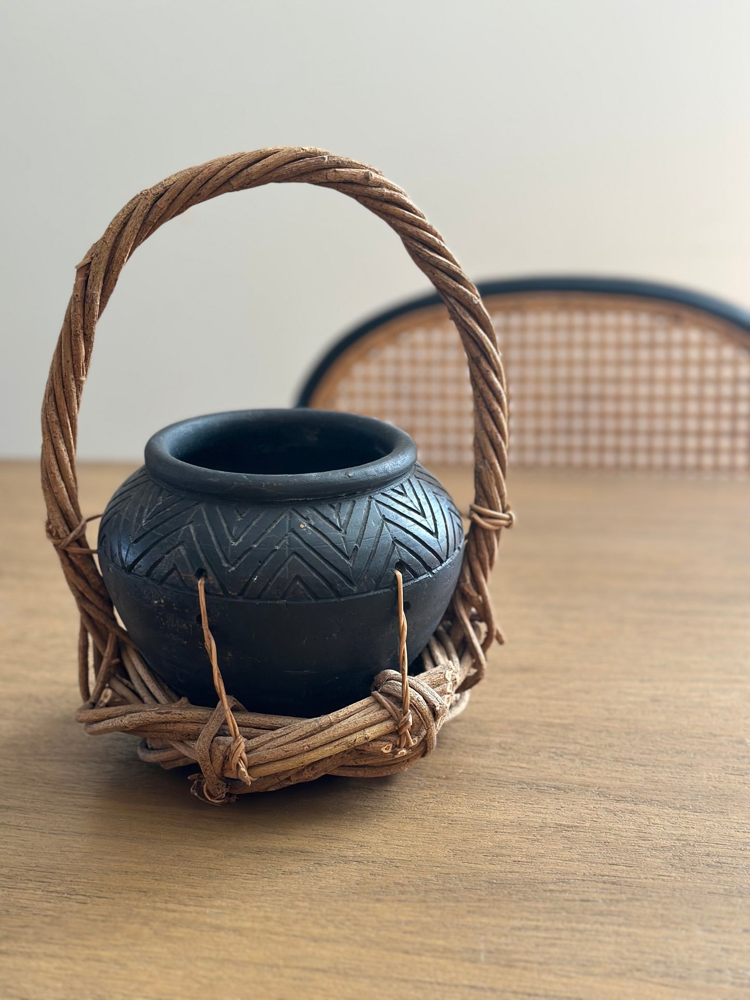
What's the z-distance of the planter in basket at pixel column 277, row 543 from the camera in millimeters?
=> 589mm
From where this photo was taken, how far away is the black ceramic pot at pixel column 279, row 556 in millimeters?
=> 587mm
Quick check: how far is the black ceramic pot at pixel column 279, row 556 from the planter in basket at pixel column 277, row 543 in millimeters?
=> 6mm
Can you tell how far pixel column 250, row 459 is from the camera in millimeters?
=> 703mm
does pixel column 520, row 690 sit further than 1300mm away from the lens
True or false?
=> False
